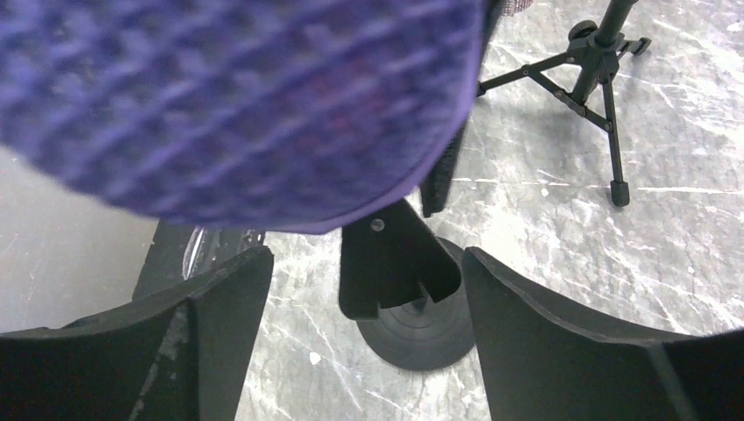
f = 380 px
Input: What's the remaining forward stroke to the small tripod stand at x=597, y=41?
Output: 7.7 in
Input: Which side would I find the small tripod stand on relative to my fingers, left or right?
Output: right
